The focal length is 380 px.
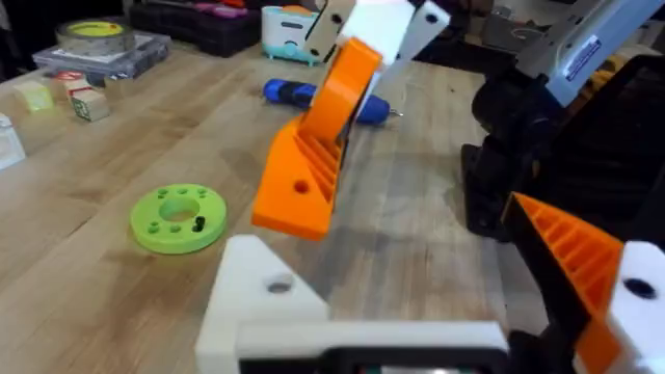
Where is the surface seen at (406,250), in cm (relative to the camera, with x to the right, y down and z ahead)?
(8.1, 6.3, 39.5)

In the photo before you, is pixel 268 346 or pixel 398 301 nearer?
pixel 268 346

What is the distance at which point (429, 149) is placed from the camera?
1.878ft

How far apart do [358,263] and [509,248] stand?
0.176 metres

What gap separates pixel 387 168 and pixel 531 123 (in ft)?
0.602

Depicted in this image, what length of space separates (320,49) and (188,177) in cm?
25.1

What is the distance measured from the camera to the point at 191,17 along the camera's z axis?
753 millimetres

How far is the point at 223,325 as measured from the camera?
0.096m

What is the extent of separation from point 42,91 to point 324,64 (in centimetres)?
49.7

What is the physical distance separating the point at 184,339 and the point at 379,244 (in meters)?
0.204

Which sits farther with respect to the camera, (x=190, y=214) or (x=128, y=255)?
(x=190, y=214)

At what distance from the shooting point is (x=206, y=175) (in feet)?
1.491

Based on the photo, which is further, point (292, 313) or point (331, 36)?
point (331, 36)

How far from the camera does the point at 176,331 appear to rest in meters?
0.293

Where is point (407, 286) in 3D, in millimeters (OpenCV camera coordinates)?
(74, 90, 358)

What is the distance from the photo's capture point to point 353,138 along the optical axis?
569 mm

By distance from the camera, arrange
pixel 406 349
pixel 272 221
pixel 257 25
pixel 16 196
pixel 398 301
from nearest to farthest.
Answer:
pixel 406 349, pixel 272 221, pixel 398 301, pixel 16 196, pixel 257 25

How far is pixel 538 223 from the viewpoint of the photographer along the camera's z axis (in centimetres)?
14.7

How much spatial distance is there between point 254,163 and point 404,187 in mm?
195

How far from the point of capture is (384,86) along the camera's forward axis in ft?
2.455

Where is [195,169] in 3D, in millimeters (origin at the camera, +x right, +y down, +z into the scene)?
(-162, -25, 460)

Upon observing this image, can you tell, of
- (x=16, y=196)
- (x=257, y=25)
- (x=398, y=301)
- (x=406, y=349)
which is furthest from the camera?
(x=257, y=25)

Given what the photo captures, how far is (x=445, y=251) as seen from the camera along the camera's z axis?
400 millimetres
